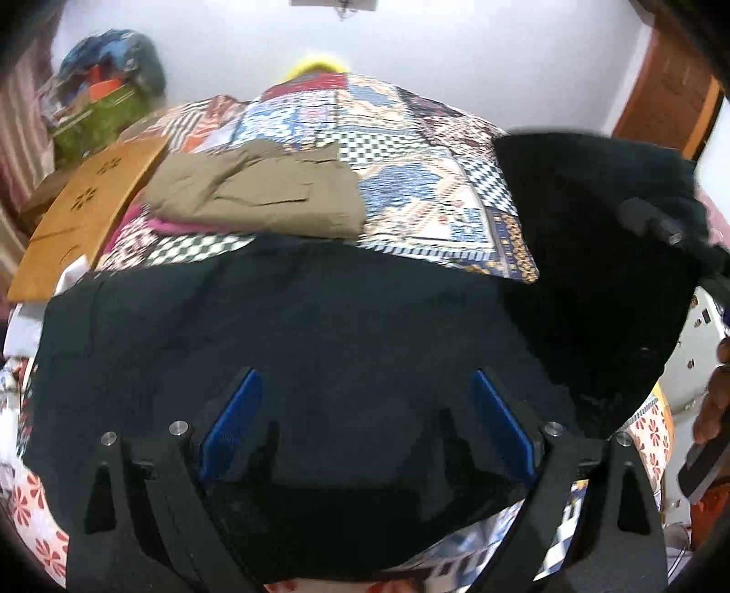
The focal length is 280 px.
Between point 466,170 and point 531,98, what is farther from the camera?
point 531,98

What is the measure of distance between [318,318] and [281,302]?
30 mm

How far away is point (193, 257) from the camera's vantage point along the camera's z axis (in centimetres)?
27.0

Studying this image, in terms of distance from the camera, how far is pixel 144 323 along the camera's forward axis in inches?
5.93

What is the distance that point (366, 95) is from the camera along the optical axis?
552 millimetres

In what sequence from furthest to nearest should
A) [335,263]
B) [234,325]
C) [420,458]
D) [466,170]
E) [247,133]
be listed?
[247,133], [466,170], [335,263], [234,325], [420,458]

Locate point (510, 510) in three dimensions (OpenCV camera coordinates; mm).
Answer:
(82, 122, 109)

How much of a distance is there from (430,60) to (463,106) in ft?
1.20

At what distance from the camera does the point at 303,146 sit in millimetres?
455

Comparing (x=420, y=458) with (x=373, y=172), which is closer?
(x=420, y=458)

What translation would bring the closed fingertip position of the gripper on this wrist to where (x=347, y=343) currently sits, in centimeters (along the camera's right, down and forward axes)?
(-1.3, -0.2, 5.6)

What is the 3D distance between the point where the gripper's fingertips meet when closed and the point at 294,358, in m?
0.07

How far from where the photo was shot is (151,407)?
0.13m

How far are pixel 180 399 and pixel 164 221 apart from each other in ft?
0.81

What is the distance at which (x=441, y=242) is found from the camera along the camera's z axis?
31.1 cm

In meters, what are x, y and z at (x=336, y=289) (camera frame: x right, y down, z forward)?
(-0.022, -0.004, 0.211)

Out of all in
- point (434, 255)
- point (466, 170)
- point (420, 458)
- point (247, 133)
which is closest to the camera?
point (420, 458)

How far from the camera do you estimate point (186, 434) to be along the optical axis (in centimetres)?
6.4

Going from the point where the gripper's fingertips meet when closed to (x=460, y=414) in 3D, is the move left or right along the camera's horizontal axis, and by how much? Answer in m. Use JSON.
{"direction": "right", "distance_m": 0.060}

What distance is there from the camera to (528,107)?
1.28 metres

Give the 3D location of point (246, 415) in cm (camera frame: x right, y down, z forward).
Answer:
(-4.6, 4.6, 9.3)

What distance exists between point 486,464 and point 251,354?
0.17 metres

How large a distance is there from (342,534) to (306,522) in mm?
21

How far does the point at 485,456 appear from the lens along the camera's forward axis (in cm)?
14.0

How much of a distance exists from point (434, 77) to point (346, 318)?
62.93 inches

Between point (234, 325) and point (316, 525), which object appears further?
point (234, 325)

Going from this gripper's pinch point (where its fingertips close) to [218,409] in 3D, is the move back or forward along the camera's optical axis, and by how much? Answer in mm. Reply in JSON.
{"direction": "back", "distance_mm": 50}
